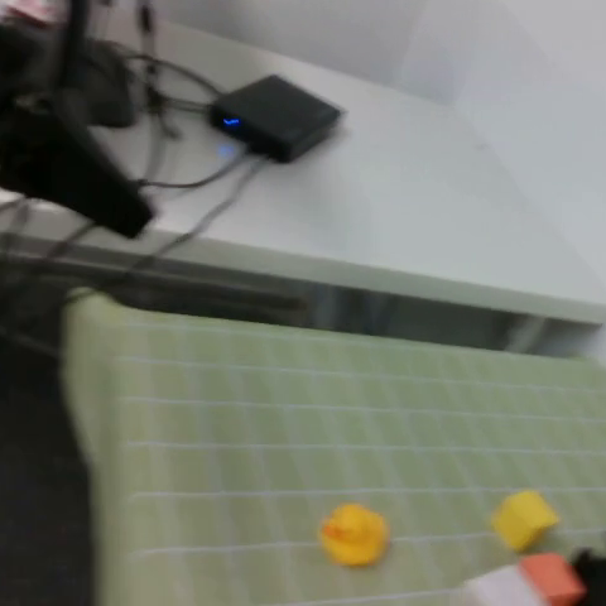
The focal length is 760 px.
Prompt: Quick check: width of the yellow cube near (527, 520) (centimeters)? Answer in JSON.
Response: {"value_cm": 4.9}

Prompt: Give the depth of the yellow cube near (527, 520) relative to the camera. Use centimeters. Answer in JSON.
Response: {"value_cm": 62.9}

